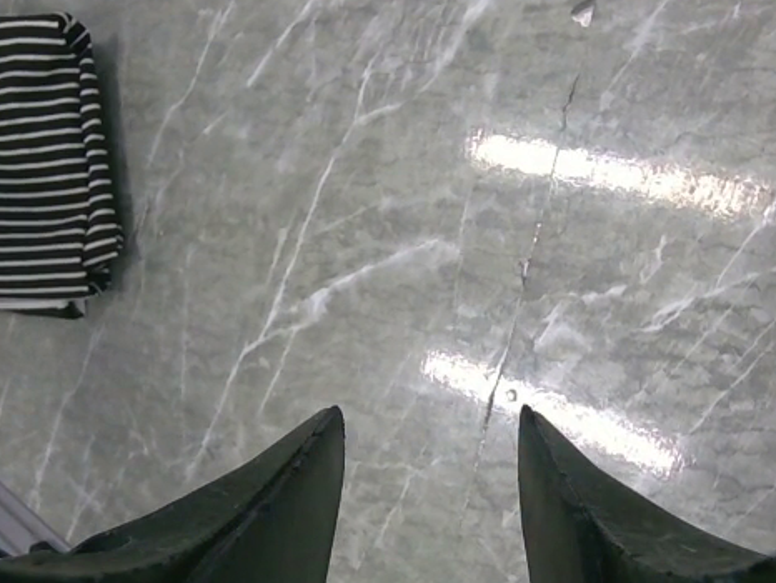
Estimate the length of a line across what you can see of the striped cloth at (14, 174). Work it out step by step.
Real size ≈ 18.4 cm
Opposite edges: (14, 19), (14, 307)
Size in pixels = 307 − 19 = 288 px
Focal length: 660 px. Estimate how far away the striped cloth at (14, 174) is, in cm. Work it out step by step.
Depth = focal length × real size / size in pixels = 660 × 18.4 / 288 = 42.2 cm
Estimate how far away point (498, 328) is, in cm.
29.0
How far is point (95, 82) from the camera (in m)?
0.418
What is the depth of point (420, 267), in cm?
31.0
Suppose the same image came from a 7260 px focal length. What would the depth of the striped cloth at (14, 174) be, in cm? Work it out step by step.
Depth = focal length × real size / size in pixels = 7260 × 18.4 / 288 = 463.8 cm
